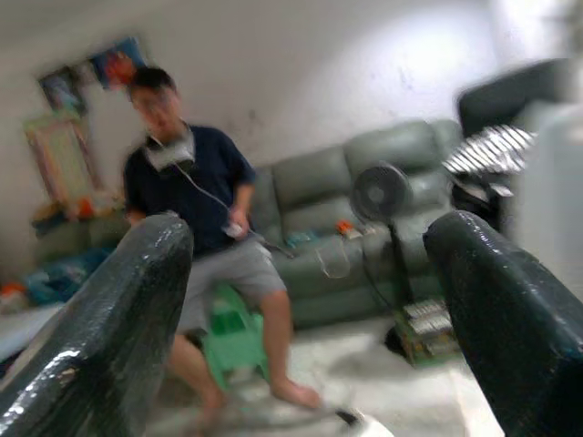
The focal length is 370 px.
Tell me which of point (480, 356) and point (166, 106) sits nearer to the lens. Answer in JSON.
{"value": "point (480, 356)"}
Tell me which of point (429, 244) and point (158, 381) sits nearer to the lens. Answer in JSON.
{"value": "point (158, 381)"}
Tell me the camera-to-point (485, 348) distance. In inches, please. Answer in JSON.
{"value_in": 2.9}
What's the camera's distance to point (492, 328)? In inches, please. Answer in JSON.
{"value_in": 2.8}
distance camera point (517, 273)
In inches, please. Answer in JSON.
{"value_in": 2.8}
